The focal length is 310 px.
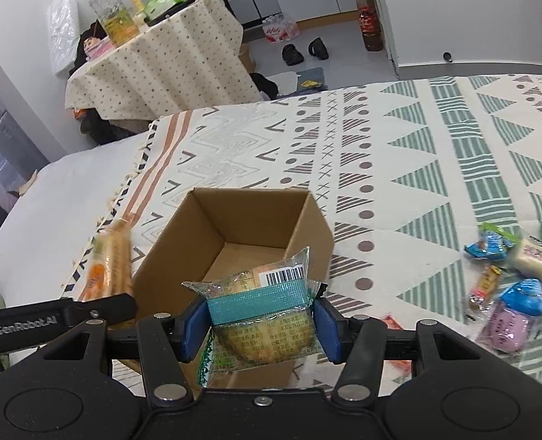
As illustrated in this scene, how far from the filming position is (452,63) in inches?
47.61

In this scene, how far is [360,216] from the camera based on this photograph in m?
0.371

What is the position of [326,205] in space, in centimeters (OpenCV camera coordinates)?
(7.2, -1.9, 40.6)

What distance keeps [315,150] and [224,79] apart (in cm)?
52.8

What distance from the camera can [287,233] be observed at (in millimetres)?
344

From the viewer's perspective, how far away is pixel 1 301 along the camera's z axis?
1.878 ft

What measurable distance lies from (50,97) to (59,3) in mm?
592

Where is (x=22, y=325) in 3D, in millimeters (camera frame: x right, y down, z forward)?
(-114, 48, 104)

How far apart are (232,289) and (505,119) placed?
50.5 centimetres

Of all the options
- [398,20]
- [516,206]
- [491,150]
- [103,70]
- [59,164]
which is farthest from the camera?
[398,20]

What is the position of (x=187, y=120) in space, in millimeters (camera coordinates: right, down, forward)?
(-202, -245, 722)

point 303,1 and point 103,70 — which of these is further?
point 303,1

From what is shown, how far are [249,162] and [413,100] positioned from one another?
322mm

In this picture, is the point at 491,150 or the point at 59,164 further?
the point at 59,164

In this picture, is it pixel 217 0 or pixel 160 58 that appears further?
pixel 217 0

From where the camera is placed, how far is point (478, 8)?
948 mm

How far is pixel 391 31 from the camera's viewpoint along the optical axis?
1.225 meters

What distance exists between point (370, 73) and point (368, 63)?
0.146 meters

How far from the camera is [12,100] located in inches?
44.49

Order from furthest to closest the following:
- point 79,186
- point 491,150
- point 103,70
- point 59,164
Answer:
1. point 59,164
2. point 79,186
3. point 103,70
4. point 491,150

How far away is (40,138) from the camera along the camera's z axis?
4.420ft

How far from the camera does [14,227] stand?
84.2cm

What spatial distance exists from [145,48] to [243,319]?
2.697 feet
